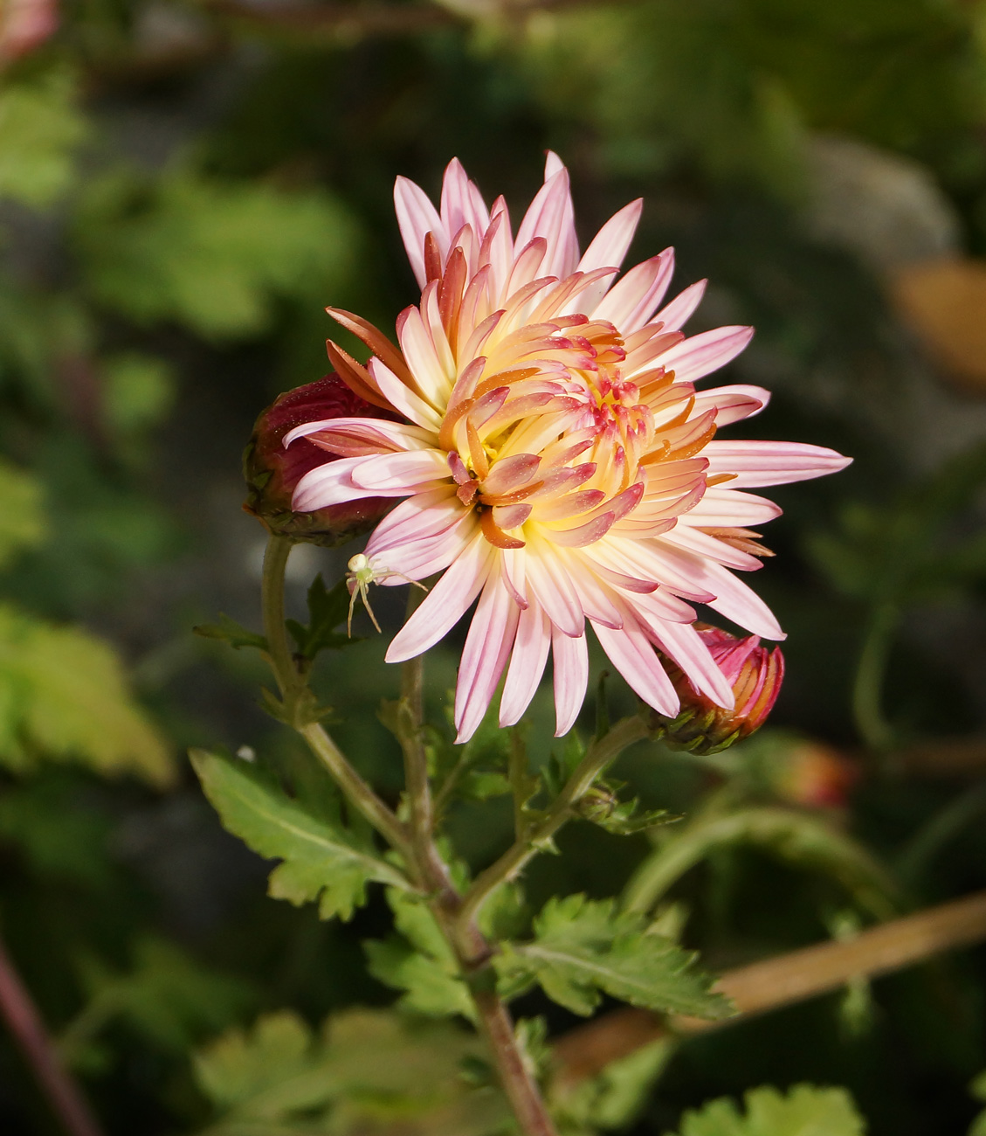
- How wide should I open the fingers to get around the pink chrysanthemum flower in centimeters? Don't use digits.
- Five centimetres
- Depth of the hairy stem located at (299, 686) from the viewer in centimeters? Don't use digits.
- Sixteen centimetres
